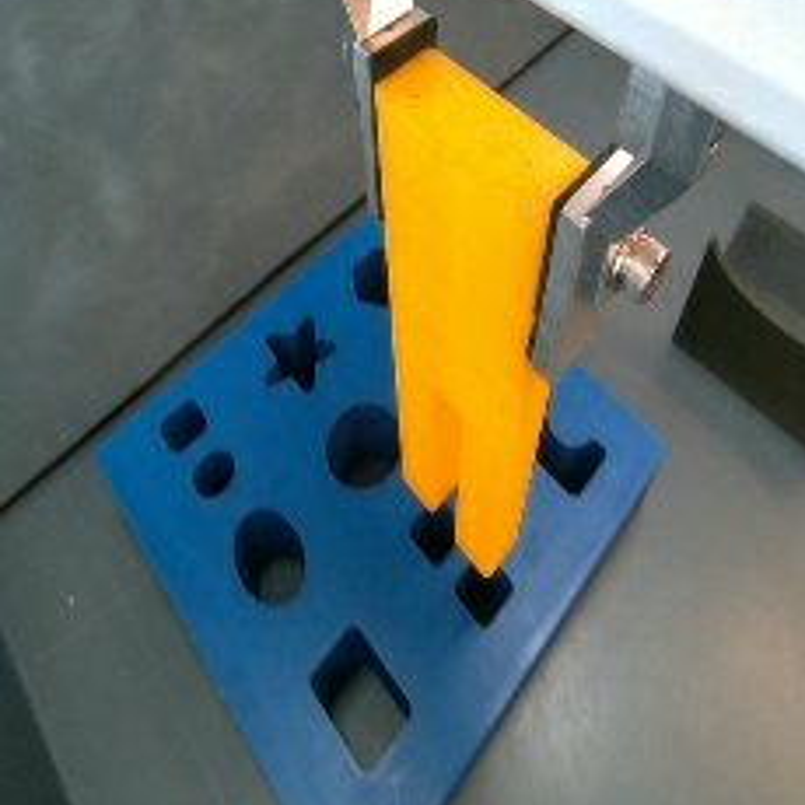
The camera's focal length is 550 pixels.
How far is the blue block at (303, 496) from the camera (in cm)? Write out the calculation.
Physical span: about 23.7 cm
Edges: (158, 393), (534, 661)
Apparent span = sqrt((534 - 158)^2 + (661 - 393)^2) = 462 px
Depth = focal length * physical span / apparent span = 550 * 23.7 / 462 = 28.2 cm
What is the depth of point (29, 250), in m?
0.34
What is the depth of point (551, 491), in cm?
29.0
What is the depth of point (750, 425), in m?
0.36
